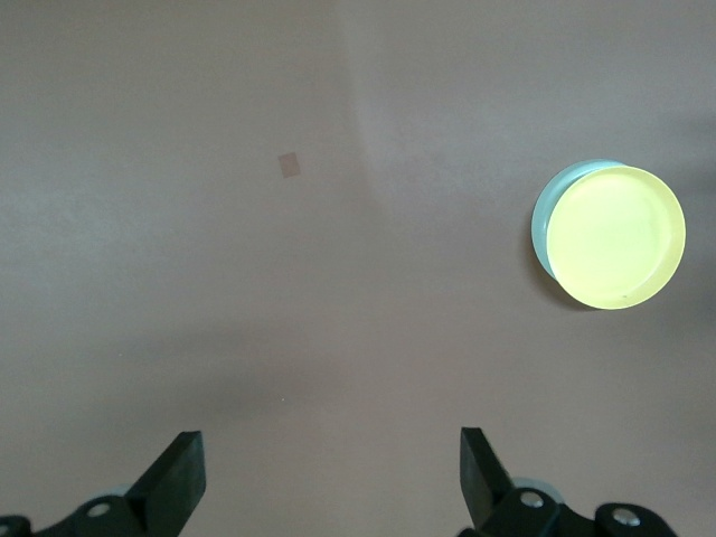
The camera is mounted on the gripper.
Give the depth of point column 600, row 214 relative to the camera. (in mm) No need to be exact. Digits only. 570
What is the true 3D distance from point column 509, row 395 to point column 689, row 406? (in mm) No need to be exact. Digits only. 265
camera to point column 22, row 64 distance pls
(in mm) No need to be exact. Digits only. 547
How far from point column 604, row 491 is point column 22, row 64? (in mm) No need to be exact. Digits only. 982
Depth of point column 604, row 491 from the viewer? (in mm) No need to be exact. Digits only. 629
